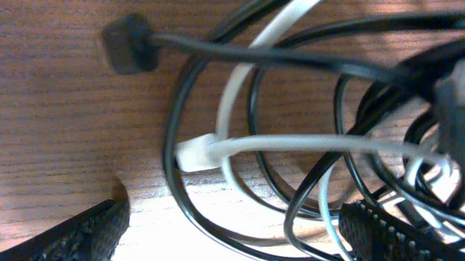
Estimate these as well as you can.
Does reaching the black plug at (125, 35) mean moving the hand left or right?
left
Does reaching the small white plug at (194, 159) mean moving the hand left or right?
left
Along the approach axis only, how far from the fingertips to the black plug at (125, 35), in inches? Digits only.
0.6
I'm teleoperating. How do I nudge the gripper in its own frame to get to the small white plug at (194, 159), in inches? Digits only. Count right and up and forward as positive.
[-0.6, 0.8, 0.3]
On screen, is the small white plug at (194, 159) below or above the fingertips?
above
